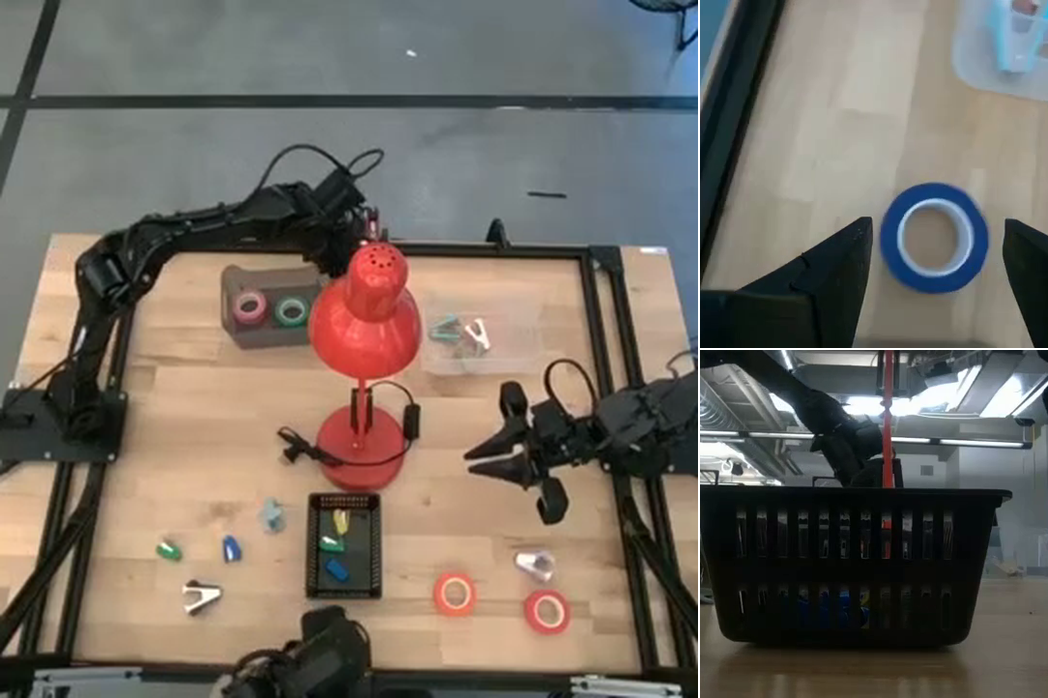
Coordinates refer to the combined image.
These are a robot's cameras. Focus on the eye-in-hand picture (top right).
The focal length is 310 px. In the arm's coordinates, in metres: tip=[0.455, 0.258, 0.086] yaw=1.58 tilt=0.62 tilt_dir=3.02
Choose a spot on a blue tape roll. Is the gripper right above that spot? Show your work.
Blue tape roll: pixel (933, 237)
Going straight down, the gripper lands at: (911, 244)
Gap right in the image ≈ 0.014 m
Gap up in the image ≈ 0.004 m
Image right, in the arm's axes = (cos(yaw), sin(yaw)) = (cos(1.58), sin(1.58)) = (-0.009, 1.000)
Image up, in the arm's axes = (-sin(yaw), cos(yaw)) = (-1.000, -0.009)
Move = gap right × image right + gap up × image up = 0.014 × (-0.009, 1.000) + 0.004 × (-1.000, -0.009) = (-0.004, 0.014) m
Target = tip + move = (0.455, 0.258) + (-0.004, 0.014) = (0.451, 0.272) m
Distance to move = √((-0.004)² + 0.014²) = 0.015 m
Lined up (within 0.02 m)? 0.015 < 0.02, so yes
